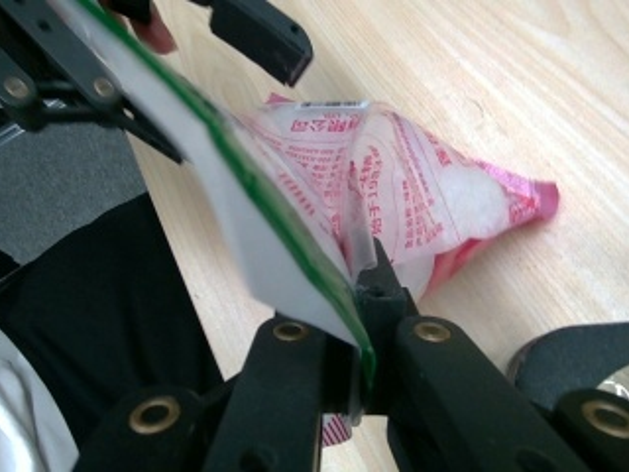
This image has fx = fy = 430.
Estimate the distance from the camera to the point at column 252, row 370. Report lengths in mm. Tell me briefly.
Looks like 64 mm.
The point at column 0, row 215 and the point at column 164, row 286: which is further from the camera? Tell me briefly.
The point at column 0, row 215 is deeper.
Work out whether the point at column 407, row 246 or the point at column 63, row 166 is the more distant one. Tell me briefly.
the point at column 63, row 166
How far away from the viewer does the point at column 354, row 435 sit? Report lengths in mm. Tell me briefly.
The point at column 354, row 435 sits about 186 mm away.
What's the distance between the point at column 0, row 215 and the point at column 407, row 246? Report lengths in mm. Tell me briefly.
I get 1219 mm.
